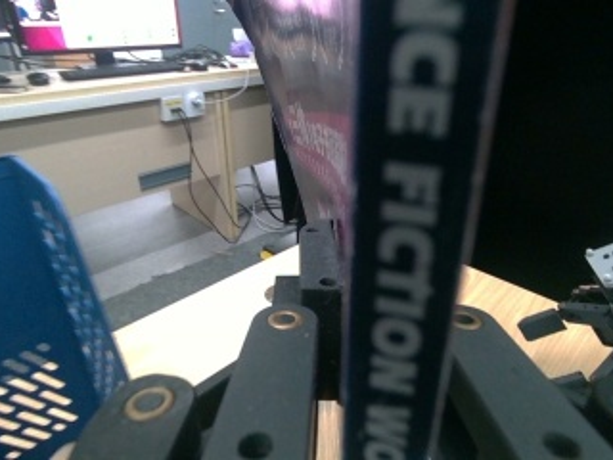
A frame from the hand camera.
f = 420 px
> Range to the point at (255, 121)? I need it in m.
It's about 1.77 metres away.
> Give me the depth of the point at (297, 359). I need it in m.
It's 0.06 metres away.
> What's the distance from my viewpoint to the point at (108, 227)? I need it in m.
Looks like 2.03 metres.
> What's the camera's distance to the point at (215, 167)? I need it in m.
The point at (215, 167) sits about 1.72 metres away.
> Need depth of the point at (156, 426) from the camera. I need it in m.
Estimated at 0.05 metres.
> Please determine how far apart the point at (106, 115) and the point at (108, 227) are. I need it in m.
I get 0.83 metres.
